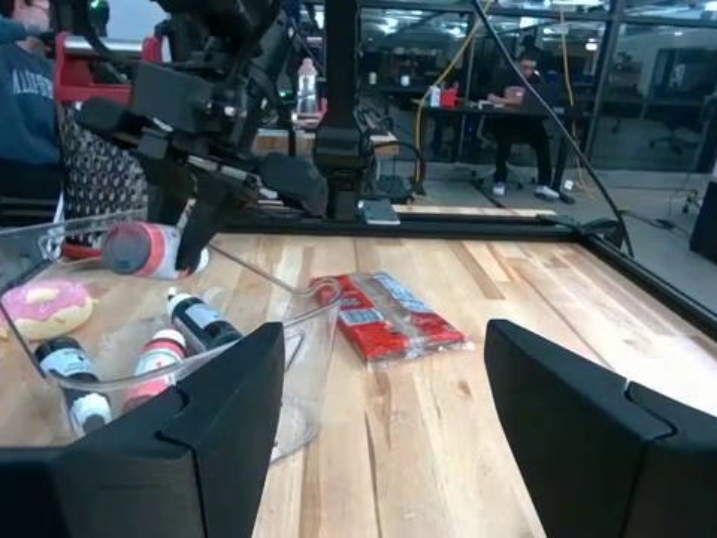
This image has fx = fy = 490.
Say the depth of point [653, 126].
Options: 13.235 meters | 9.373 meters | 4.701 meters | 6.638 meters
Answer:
4.701 meters
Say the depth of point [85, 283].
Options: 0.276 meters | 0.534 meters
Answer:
0.534 meters
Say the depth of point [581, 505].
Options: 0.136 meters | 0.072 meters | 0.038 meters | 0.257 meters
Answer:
0.072 meters
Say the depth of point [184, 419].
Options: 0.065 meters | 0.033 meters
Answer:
0.065 meters
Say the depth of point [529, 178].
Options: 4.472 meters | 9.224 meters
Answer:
4.472 meters
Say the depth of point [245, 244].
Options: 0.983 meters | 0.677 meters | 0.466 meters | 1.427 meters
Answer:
0.677 meters
